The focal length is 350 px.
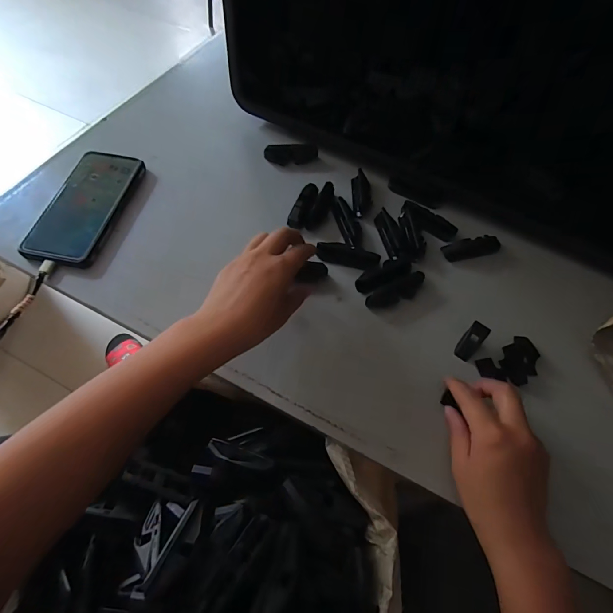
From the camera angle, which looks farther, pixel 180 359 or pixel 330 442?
pixel 330 442

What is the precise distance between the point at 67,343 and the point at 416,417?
3.156 ft

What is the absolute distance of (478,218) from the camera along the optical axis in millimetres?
459

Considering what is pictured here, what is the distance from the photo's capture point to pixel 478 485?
0.874 feet

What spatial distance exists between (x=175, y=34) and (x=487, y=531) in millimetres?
2630

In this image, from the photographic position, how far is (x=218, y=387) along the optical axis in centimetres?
36.6

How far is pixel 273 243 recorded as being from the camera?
12.68 inches

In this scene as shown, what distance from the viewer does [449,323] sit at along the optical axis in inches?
15.21

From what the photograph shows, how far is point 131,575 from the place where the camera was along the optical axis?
0.965 feet

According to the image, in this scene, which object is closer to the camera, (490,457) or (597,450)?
(490,457)

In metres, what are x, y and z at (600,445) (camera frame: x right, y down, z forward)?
(0.274, 0.129, 0.330)

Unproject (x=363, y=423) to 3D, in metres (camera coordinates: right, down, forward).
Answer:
(0.053, 0.108, 0.328)

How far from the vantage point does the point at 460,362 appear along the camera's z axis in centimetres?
36.3

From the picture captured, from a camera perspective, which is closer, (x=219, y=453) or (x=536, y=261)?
(x=219, y=453)

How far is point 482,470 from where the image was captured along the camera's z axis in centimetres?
26.5

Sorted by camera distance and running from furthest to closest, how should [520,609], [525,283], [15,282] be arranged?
[15,282] > [525,283] > [520,609]

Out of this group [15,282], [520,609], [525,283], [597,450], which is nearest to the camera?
[520,609]

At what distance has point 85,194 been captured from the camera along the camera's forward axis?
43.2cm

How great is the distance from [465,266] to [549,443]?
20.0cm

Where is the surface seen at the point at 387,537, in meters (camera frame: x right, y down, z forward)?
(0.067, 0.191, 0.294)

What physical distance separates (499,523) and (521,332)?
0.20 meters

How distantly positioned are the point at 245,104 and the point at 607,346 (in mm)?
541

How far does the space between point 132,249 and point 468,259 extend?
1.297 feet
